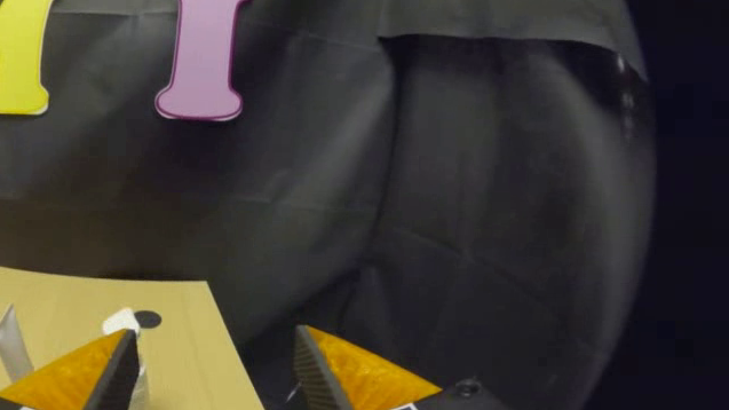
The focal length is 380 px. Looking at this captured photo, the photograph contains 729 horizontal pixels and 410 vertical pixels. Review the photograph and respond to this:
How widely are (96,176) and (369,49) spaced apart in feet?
2.245

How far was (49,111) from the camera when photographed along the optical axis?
0.502 m

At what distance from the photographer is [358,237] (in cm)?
93.5

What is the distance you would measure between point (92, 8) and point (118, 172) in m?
0.386

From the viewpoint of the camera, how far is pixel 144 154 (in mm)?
621

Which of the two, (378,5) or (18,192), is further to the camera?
(378,5)

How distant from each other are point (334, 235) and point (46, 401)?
2.765 feet

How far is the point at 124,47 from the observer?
0.543 meters

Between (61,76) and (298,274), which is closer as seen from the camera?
(61,76)

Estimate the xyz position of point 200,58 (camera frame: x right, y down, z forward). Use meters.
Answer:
(-0.289, -0.322, 0.619)

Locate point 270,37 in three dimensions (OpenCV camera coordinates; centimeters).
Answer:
(-16.4, -38.9, 68.6)

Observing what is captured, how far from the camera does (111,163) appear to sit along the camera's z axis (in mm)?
592

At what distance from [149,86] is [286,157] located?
0.328 m

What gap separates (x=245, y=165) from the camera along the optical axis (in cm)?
73.6

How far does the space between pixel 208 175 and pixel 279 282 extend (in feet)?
1.105

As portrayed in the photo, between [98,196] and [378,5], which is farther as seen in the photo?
[378,5]

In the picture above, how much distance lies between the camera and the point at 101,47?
52.0 centimetres

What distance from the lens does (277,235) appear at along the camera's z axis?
818mm

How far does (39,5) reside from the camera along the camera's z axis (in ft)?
1.381

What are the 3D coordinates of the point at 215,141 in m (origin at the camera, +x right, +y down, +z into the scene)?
(-0.287, -0.146, 0.690)

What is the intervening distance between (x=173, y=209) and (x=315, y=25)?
0.543m
